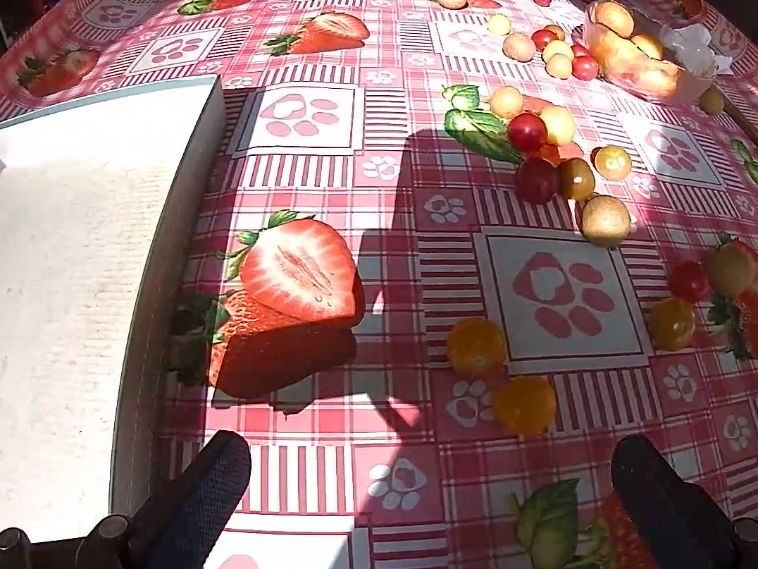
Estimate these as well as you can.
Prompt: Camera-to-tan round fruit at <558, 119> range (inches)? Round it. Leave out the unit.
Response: 9

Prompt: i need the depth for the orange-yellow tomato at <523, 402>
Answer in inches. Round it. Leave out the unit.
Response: 5

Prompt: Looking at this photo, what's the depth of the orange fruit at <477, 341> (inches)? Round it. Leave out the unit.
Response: 6

